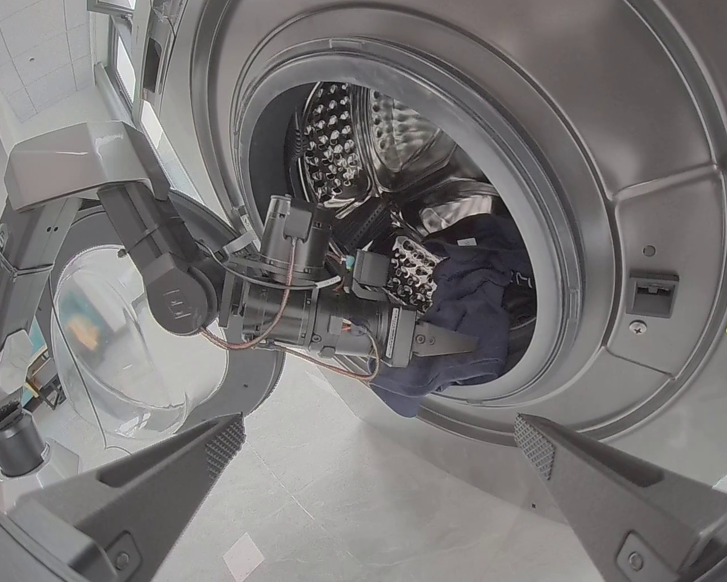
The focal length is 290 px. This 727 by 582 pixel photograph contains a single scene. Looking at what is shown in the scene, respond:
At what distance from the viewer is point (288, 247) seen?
215 mm

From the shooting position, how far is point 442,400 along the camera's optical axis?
0.993ft

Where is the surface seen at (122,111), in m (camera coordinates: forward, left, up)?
(2.289, 2.659, 1.899)

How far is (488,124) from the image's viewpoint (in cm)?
9.9

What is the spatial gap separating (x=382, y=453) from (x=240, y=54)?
2.240ft

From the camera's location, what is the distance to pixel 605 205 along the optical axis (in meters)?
0.089

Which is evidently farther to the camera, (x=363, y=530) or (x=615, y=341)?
(x=363, y=530)

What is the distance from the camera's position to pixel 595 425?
16.1 cm

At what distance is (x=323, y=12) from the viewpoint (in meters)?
0.106

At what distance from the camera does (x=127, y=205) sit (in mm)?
187

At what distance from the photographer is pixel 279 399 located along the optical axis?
0.881 metres

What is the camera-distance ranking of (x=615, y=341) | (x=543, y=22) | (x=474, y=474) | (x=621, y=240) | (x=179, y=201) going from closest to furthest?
(x=543, y=22) → (x=621, y=240) → (x=615, y=341) → (x=179, y=201) → (x=474, y=474)

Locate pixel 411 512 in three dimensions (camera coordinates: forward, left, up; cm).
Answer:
(45.7, -8.5, -40.3)

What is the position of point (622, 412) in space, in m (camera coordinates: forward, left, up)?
(0.137, -0.159, -0.078)

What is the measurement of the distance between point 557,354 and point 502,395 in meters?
0.083

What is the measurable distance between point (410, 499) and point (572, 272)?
0.539 metres

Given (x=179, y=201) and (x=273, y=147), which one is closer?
(x=273, y=147)

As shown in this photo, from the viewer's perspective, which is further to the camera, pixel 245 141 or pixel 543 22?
pixel 245 141

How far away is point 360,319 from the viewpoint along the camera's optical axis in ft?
0.757

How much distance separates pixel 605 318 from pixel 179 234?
0.288 meters

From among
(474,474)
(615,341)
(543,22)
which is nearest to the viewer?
(543,22)

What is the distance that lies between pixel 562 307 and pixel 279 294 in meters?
0.187

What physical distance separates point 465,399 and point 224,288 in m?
0.231
